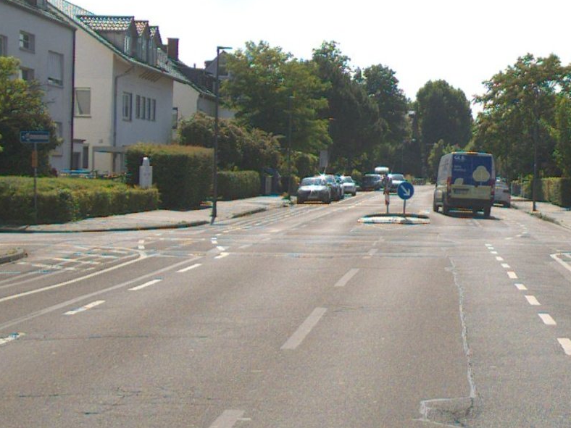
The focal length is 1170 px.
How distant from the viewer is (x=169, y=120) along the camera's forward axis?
7535 cm

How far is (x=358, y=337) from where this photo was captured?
11.0 metres

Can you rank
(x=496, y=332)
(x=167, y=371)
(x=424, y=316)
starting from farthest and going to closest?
(x=424, y=316), (x=496, y=332), (x=167, y=371)

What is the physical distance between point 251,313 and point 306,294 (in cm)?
216

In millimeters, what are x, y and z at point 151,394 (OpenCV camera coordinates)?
(-893, 1169, 8180)

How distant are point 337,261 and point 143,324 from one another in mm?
9300

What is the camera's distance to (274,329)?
11.6m

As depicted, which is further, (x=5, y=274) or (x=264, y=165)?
(x=264, y=165)

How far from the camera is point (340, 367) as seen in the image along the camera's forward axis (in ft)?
30.9

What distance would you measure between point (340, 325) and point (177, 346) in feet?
6.60

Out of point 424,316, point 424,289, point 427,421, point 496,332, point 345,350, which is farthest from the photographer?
point 424,289

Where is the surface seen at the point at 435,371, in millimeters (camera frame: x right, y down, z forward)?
(1165, 1170, 9079)

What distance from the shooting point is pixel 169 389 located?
845 centimetres

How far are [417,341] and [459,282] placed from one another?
6090 millimetres

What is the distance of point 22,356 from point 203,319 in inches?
100

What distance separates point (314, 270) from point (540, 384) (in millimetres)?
10249

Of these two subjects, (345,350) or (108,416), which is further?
(345,350)

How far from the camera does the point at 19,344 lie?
1111 centimetres

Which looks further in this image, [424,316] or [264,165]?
[264,165]

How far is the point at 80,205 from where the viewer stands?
3650 centimetres

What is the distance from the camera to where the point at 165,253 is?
23.1m

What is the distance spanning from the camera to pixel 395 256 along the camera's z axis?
22180mm

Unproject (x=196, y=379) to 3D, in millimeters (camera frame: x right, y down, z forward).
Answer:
(-643, 1156, 8776)
